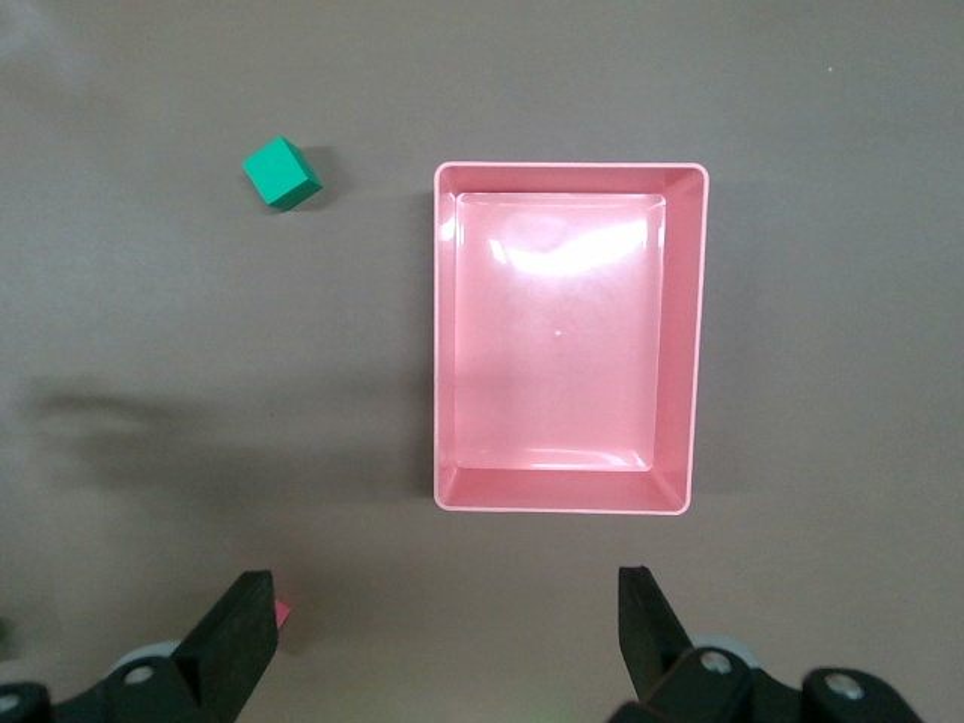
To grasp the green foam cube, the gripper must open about 2 inches.
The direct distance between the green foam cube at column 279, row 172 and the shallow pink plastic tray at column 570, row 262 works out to 12 inches.
